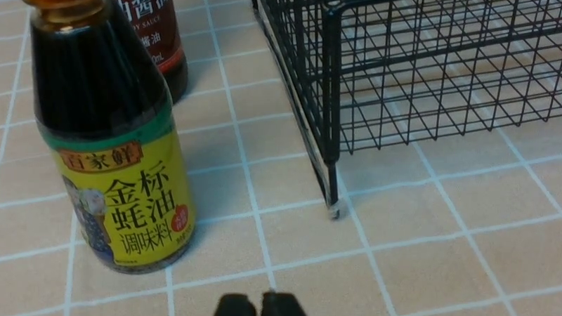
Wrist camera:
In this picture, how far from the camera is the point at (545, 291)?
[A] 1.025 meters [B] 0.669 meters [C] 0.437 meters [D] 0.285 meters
[D]
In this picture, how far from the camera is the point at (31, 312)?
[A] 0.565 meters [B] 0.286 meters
[B]
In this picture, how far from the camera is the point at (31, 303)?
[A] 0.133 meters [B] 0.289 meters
[B]
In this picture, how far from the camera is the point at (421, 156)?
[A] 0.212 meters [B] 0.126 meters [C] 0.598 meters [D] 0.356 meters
[D]
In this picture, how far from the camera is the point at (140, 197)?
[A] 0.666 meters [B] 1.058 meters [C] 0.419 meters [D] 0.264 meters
[D]
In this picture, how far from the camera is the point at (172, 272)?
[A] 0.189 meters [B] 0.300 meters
[B]
